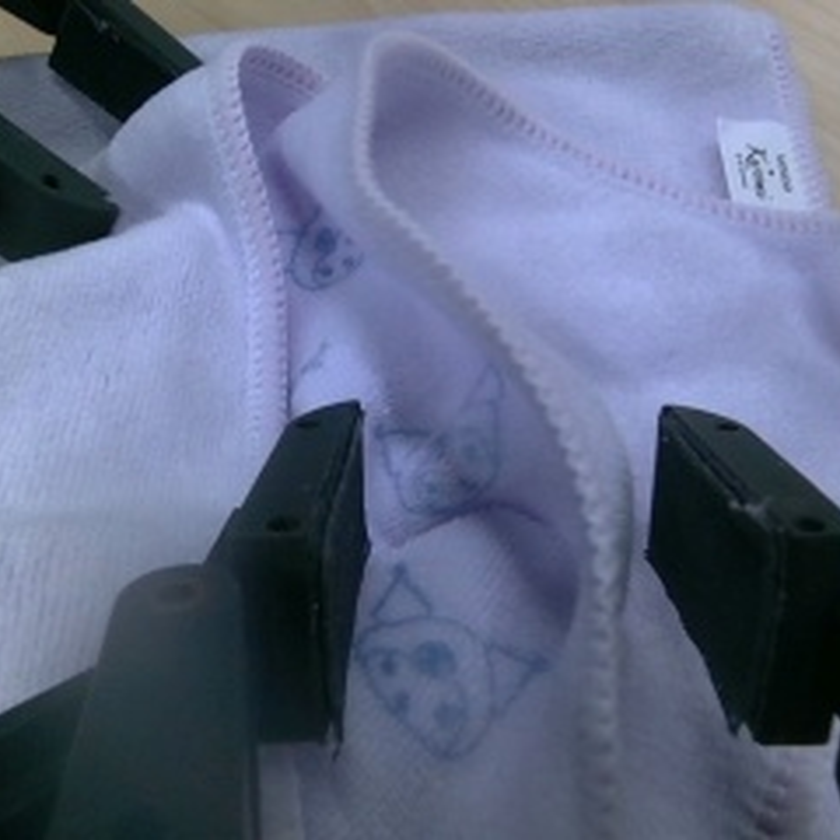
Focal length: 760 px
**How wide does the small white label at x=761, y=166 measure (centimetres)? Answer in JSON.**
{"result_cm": 1.7}

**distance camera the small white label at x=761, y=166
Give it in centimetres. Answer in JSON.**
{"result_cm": 17.3}

